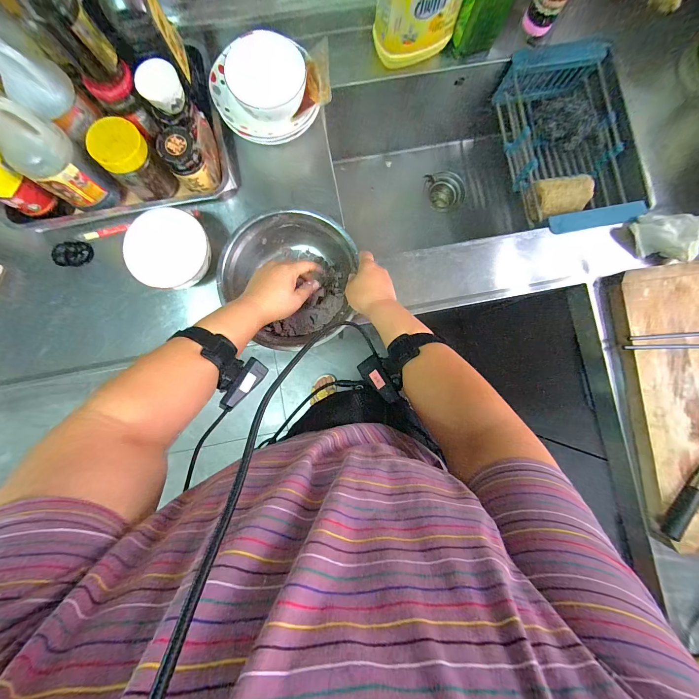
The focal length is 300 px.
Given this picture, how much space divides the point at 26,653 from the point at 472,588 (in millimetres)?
195

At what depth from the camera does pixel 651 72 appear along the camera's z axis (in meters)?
0.66

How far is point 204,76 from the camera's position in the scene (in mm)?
548

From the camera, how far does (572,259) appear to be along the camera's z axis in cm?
59.0

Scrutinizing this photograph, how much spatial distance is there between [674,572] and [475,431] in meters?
0.63

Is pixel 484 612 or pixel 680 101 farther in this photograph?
pixel 680 101

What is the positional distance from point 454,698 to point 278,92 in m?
0.71

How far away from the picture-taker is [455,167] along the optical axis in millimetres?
871

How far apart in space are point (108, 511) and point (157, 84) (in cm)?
57.1

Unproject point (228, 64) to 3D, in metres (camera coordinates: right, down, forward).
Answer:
(-0.195, -0.460, 0.485)

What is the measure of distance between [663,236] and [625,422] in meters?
0.35

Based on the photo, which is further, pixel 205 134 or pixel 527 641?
pixel 205 134

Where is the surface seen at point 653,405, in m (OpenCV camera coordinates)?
(0.545, 0.101, 0.538)

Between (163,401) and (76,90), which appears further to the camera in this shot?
(76,90)

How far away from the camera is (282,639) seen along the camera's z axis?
126 mm

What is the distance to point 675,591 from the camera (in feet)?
1.81

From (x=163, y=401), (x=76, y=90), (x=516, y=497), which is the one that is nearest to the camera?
(x=516, y=497)

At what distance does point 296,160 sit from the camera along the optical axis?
64.4cm

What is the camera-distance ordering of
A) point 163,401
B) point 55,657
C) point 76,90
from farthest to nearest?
point 76,90 > point 163,401 > point 55,657

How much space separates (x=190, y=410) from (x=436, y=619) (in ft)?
0.93

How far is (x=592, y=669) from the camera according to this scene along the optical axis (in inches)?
5.11

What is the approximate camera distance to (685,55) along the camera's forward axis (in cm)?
62.5

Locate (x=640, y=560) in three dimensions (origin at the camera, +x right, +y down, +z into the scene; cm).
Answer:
(57.5, 41.7, 59.5)
